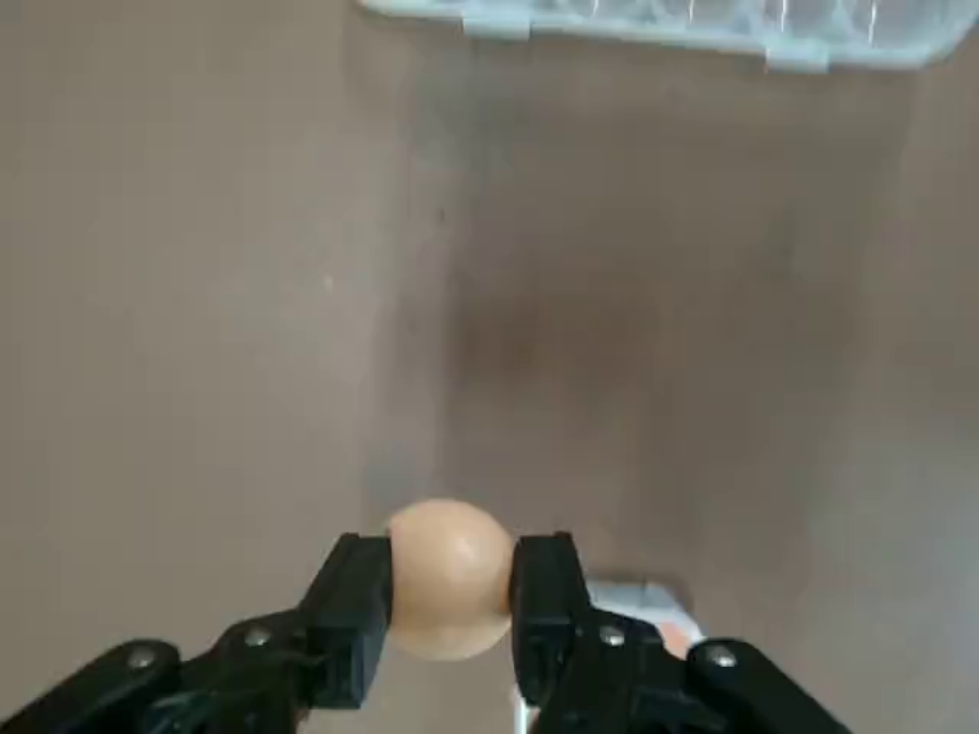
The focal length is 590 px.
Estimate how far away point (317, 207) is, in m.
0.300
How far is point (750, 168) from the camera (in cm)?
31.5
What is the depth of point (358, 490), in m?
0.328
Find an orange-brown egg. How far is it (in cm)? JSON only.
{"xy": [447, 575], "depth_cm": 12.7}
